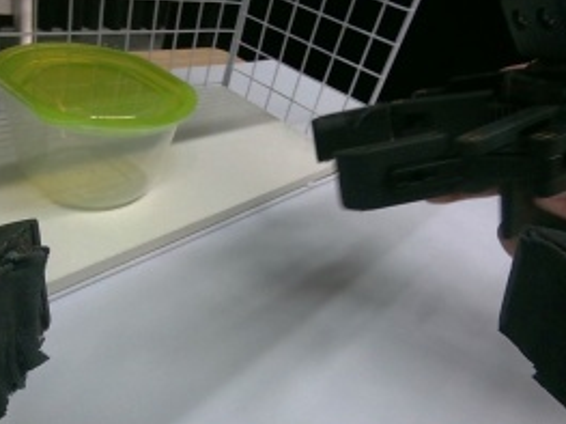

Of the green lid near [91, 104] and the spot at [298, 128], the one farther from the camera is the spot at [298, 128].
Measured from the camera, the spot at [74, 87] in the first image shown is 26.2 cm away.
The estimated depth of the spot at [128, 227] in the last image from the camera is 25.3 cm.
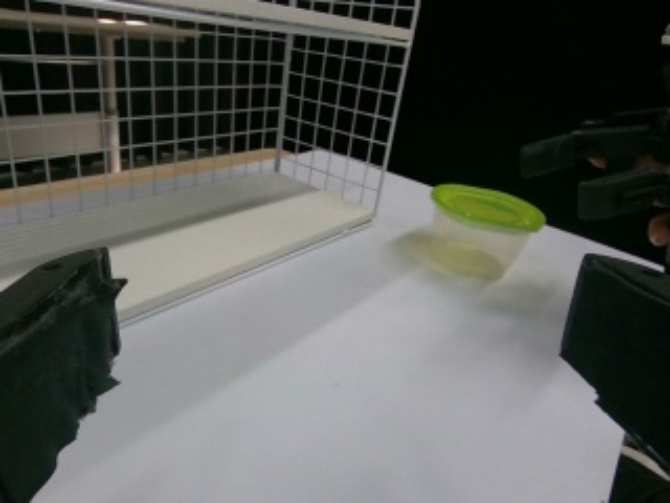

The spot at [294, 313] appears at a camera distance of 33.8 cm.
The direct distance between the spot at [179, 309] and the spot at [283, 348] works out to 8.3 cm.
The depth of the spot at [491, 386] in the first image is 26.6 cm.
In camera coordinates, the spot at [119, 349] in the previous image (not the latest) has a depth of 20.4 cm.
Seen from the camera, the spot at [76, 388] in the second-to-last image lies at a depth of 18.2 cm.
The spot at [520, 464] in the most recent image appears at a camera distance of 24.9 cm.
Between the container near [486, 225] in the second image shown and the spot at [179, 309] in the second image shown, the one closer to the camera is the spot at [179, 309] in the second image shown.
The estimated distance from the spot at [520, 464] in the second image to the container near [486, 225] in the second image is 19.8 cm.
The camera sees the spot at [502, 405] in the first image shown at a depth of 25.7 cm.
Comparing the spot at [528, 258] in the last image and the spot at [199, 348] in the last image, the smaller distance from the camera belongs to the spot at [199, 348] in the last image.
